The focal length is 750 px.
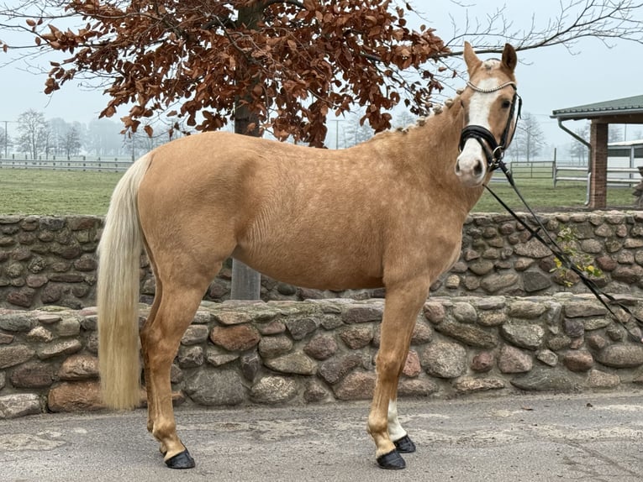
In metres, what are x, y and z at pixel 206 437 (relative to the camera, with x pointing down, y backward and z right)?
(1.15, -4.34, -0.67)

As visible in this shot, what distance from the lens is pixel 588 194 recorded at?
1882 cm

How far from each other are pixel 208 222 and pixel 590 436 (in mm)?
2687

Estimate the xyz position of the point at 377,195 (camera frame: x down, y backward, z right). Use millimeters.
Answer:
(-246, -4004, 302)

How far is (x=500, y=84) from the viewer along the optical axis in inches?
147

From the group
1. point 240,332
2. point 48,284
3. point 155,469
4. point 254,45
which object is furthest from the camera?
point 48,284

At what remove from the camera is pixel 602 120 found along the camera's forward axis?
18.6 meters

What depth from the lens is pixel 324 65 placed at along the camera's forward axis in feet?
19.5

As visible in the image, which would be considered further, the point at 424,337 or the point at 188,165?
the point at 424,337

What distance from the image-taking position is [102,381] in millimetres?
3997

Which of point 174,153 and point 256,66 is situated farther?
point 256,66

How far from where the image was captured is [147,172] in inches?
154

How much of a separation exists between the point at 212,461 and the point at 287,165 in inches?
63.7

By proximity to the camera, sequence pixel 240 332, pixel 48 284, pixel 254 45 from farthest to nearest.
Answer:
1. pixel 48 284
2. pixel 254 45
3. pixel 240 332

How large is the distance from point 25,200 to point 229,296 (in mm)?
11737

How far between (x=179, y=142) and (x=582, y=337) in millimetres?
3456

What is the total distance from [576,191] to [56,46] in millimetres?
21797

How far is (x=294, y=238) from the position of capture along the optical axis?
12.8 feet

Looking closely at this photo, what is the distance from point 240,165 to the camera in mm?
3830

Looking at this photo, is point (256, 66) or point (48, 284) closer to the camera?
point (256, 66)

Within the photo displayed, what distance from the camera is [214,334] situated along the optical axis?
4.89 meters

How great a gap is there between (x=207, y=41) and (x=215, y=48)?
0.34 meters

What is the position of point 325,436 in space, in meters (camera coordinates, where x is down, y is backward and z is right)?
(1.16, -4.43, 0.02)
